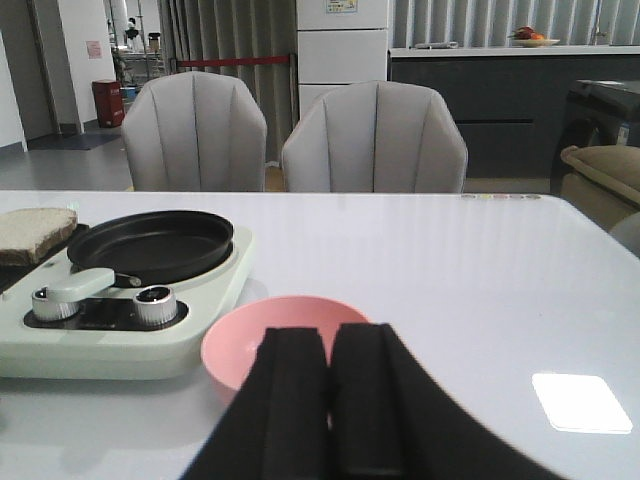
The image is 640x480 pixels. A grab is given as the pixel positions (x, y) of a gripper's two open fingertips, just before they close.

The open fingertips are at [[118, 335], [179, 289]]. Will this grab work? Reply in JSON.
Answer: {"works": true}

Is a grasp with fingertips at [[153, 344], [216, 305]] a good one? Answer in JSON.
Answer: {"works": false, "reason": "misses"}

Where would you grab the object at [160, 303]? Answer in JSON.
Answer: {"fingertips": [[120, 318], [190, 304]]}

